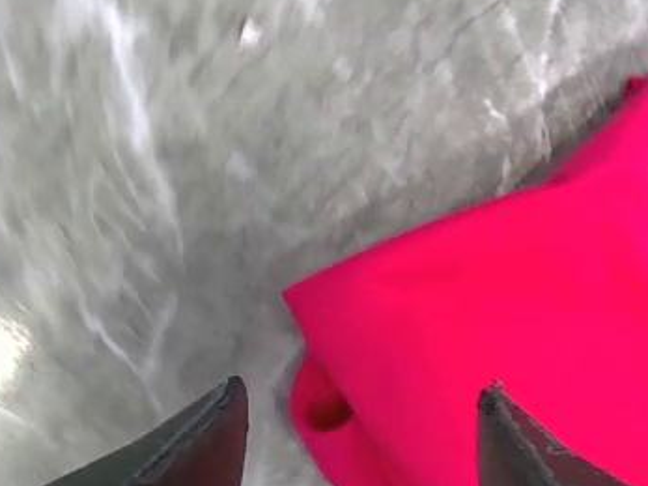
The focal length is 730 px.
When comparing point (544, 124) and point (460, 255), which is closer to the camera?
point (460, 255)

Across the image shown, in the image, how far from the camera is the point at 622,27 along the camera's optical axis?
316 millimetres

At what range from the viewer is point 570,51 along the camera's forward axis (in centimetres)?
30.6

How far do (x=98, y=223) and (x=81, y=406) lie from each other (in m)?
0.06

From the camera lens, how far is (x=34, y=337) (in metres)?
0.23

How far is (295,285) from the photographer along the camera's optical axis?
0.23 m

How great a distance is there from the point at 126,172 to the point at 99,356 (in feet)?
0.20

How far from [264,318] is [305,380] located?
26 mm

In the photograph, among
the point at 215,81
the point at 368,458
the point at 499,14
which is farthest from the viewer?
the point at 499,14

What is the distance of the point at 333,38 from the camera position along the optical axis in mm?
274

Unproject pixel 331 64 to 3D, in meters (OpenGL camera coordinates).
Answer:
(0.003, 0.064, -0.272)

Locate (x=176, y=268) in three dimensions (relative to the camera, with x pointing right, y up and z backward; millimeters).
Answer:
(-48, -9, -247)

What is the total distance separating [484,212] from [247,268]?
0.08 metres

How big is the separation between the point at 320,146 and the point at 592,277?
0.11 m

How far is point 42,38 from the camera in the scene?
24.3cm

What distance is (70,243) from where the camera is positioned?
0.780ft

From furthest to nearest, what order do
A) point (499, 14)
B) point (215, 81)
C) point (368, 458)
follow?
point (499, 14) > point (215, 81) > point (368, 458)

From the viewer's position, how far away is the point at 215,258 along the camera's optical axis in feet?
0.82

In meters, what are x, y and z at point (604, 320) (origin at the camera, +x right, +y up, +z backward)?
(0.105, -0.029, -0.264)

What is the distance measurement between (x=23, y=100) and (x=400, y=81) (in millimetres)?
129

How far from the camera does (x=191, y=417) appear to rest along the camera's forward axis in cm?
12.3

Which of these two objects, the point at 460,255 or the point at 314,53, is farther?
the point at 314,53

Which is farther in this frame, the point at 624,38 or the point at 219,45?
the point at 624,38
